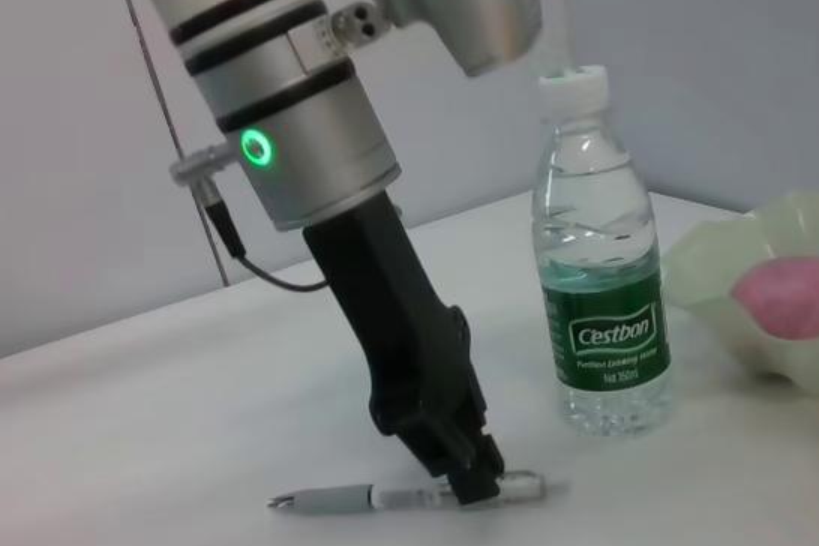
Give me the range from the camera to the bottle.
Answer: Approx. 0.42 metres.
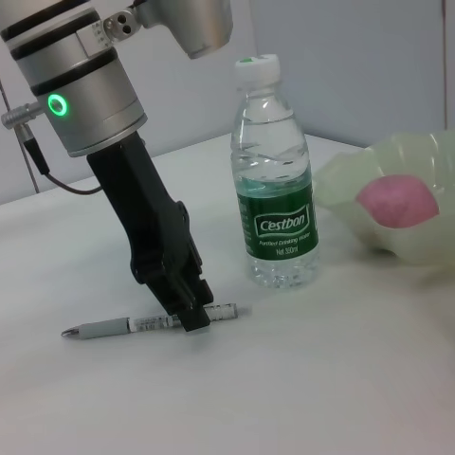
Give me the range from the camera to the bottle.
Answer: Approx. 0.42 metres.
